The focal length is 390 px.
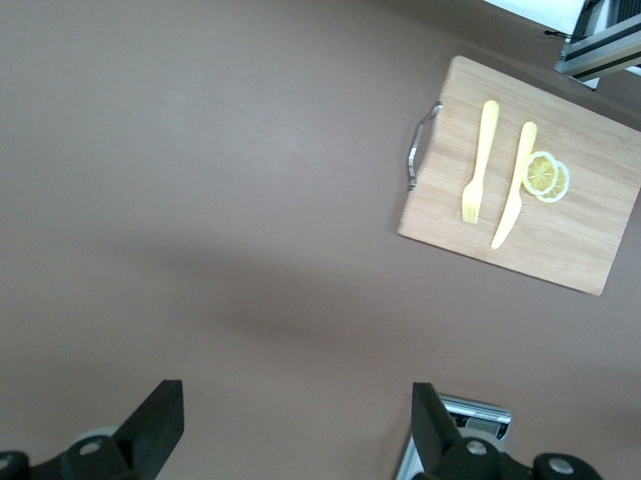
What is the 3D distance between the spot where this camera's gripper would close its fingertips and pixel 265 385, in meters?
0.382

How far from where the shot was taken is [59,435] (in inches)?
18.97

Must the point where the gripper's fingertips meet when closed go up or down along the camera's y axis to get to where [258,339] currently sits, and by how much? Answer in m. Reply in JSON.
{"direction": "down", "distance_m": 0.063}

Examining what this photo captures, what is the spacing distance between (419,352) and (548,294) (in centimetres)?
21.5

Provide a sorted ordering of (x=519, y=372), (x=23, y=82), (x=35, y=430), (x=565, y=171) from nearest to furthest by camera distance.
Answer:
(x=23, y=82) → (x=35, y=430) → (x=565, y=171) → (x=519, y=372)

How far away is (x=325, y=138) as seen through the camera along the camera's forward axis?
1.600 feet

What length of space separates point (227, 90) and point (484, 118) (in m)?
0.333

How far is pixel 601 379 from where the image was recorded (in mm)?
608

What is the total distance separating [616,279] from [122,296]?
2.309 feet

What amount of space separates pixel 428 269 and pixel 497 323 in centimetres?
13.9

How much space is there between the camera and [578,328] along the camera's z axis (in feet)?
1.931

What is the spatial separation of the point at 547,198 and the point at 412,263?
0.217 m

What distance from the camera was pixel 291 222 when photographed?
49.5 centimetres

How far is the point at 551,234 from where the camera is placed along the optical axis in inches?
21.89

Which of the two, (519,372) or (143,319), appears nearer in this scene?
(143,319)

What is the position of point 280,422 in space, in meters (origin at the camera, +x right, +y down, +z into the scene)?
(-0.058, 0.244, 0.528)

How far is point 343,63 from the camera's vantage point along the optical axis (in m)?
0.479

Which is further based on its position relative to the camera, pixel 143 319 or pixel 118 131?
pixel 143 319

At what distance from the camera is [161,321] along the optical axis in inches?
19.07

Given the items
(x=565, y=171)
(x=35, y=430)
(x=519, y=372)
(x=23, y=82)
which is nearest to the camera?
(x=23, y=82)

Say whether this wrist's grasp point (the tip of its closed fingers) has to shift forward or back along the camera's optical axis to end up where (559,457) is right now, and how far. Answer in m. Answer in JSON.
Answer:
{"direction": "back", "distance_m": 0.067}

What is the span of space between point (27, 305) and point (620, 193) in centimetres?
81.0

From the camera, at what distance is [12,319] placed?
45.5 centimetres

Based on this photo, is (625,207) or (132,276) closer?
(132,276)

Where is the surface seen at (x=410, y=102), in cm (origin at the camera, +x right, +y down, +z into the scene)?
(11.2, -18.4, 50.0)

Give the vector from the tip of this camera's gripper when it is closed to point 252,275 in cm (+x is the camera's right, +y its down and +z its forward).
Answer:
(-8.0, -2.2, 33.1)

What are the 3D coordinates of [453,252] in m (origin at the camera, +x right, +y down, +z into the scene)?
(0.180, 0.011, 0.537)
